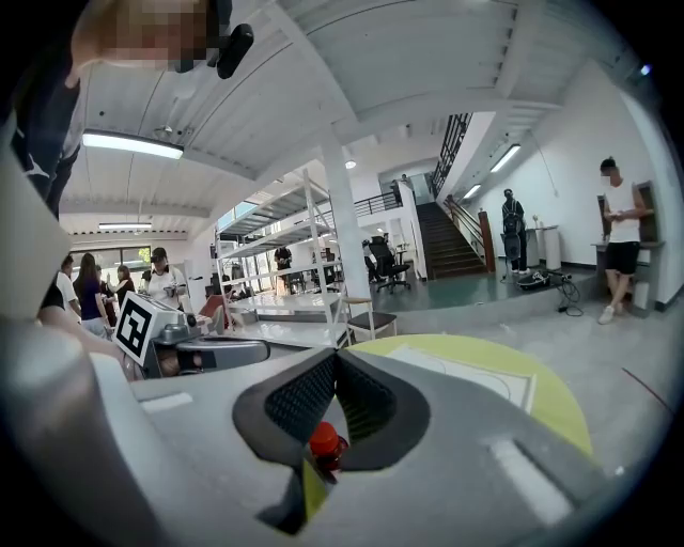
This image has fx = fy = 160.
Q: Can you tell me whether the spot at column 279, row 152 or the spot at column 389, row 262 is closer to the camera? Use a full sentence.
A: When the spot at column 279, row 152 and the spot at column 389, row 262 are compared by distance to the camera, the closer is the spot at column 279, row 152.
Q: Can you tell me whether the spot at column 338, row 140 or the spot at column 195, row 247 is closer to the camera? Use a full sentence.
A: When the spot at column 338, row 140 and the spot at column 195, row 247 are compared by distance to the camera, the closer is the spot at column 338, row 140.
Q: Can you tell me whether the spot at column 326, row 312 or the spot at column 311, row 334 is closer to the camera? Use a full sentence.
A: When the spot at column 326, row 312 and the spot at column 311, row 334 are compared by distance to the camera, the closer is the spot at column 326, row 312.
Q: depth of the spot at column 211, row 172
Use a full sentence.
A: The scene depth at the spot at column 211, row 172 is 199 centimeters.
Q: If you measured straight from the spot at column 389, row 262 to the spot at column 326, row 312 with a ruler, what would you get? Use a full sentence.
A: The estimated distance from the spot at column 326, row 312 to the spot at column 389, row 262 is 199 centimeters.
